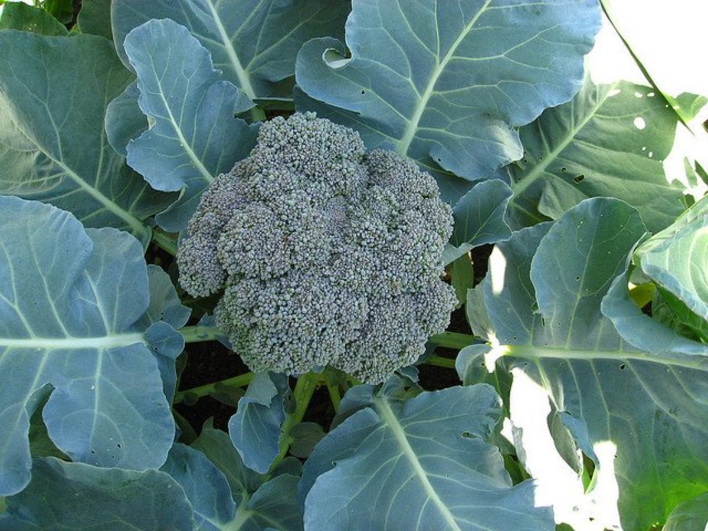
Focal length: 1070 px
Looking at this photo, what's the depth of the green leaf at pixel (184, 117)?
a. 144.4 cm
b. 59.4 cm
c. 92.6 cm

b

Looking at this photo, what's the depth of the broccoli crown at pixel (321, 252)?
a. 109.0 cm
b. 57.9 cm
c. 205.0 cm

b

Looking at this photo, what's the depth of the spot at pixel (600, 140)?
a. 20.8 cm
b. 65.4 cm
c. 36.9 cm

b

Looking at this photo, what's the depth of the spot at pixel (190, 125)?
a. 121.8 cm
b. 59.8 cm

b

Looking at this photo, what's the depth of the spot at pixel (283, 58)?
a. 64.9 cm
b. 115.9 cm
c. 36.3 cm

a

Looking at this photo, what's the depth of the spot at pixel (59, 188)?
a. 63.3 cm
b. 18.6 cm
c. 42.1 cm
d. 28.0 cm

a

